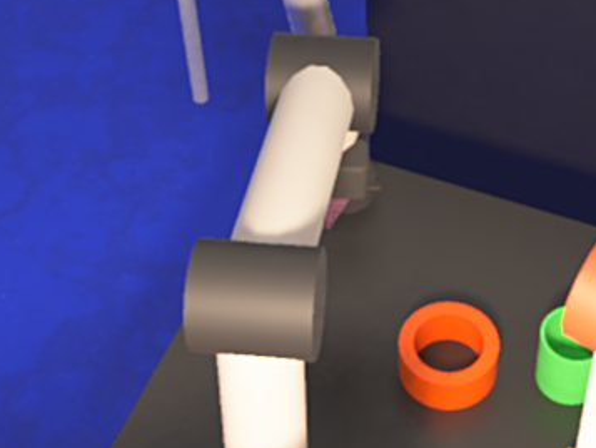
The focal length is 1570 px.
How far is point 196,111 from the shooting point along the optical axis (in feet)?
9.721

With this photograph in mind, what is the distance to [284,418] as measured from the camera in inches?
51.32

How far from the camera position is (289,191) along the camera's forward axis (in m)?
1.316

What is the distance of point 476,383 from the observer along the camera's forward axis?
65.15 inches

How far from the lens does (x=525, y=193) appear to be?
228.1cm

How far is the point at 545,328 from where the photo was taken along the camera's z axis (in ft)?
5.420

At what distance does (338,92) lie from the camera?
1.459 metres
